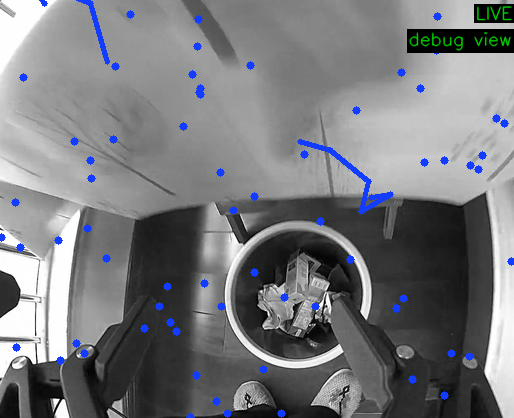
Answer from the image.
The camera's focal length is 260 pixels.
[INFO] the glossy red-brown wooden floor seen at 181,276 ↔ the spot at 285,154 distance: 0.69 m
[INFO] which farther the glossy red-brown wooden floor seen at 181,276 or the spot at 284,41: the glossy red-brown wooden floor seen at 181,276
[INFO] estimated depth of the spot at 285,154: 0.13 m
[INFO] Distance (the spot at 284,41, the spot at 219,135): 0.06 m
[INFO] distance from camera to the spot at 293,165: 0.14 m
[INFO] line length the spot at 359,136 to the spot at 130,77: 0.10 m
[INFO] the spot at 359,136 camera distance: 0.11 m
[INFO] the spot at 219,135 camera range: 0.11 m
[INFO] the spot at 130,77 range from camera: 0.08 m
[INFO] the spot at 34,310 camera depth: 0.45 m
